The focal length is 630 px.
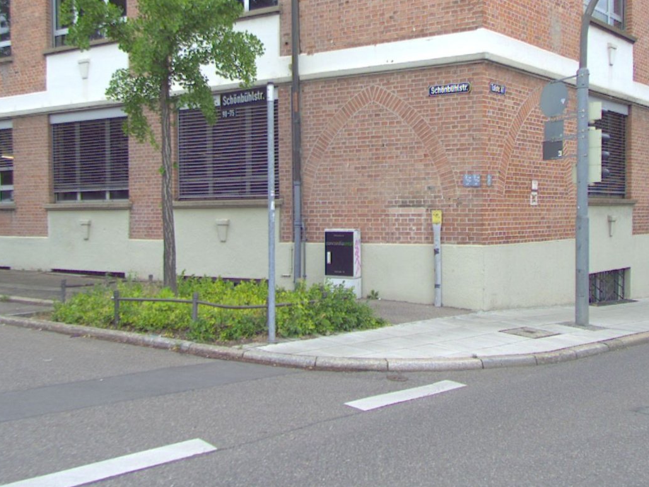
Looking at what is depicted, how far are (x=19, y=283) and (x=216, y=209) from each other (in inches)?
173

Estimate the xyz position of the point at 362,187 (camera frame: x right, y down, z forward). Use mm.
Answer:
(680, -1007, 11663)

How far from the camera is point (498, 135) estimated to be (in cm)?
1101

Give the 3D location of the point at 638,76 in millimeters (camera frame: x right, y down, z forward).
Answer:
(7388, -3822, 15312)

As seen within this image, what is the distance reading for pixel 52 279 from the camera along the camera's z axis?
13528 millimetres

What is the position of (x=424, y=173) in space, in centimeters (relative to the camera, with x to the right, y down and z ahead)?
(173, -119, 1114)

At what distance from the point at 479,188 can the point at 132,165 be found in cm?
763

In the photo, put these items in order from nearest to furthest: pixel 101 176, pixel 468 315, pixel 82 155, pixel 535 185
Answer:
pixel 468 315, pixel 535 185, pixel 101 176, pixel 82 155

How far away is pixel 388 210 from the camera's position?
1147cm

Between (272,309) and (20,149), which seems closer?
(272,309)

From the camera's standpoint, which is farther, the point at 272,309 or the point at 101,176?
the point at 101,176

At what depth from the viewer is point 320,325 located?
8.10 m

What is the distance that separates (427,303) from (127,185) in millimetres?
7396

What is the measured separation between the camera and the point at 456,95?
10.9 metres

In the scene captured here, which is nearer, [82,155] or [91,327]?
[91,327]

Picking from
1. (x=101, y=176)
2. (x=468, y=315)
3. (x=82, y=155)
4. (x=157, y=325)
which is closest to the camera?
(x=157, y=325)

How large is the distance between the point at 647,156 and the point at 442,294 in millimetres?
7986

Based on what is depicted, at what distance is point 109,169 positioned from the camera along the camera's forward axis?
57.9ft

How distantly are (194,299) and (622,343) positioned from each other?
5.86 meters

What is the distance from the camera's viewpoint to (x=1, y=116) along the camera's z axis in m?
15.5

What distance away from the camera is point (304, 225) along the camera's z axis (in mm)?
12122

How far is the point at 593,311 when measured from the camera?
11.8 m

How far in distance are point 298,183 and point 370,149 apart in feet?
4.99
